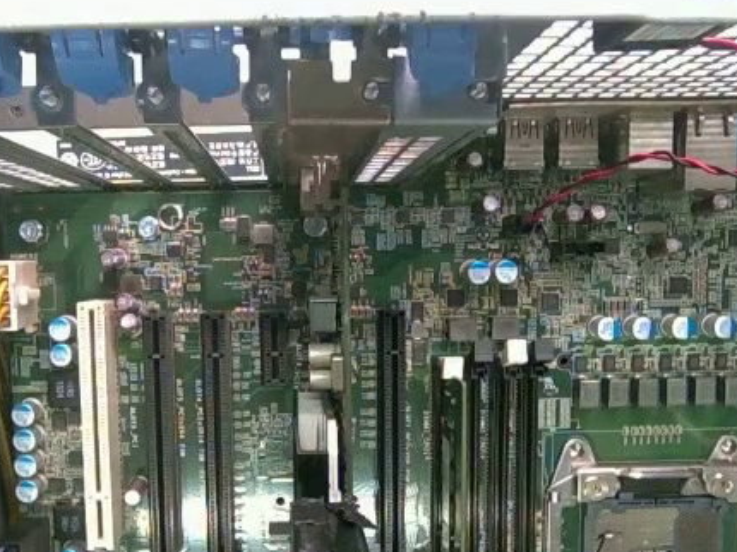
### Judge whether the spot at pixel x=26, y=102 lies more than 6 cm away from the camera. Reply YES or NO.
YES

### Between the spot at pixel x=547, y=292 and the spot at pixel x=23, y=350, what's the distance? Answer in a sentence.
distance from the spot at pixel x=547, y=292 to the spot at pixel x=23, y=350 is roughly 18.7 cm

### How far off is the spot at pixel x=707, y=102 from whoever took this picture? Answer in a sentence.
In camera coordinates, the spot at pixel x=707, y=102 has a depth of 21.4 cm.

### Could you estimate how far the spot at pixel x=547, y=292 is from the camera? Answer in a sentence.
Measured from the camera, the spot at pixel x=547, y=292 is 24.7 cm away.

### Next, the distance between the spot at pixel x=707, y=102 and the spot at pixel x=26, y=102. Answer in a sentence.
The distance from the spot at pixel x=707, y=102 to the spot at pixel x=26, y=102 is 18.9 cm.

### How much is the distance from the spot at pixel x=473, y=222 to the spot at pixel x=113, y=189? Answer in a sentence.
Measured point to point, the spot at pixel x=473, y=222 and the spot at pixel x=113, y=189 are 12.6 cm apart.

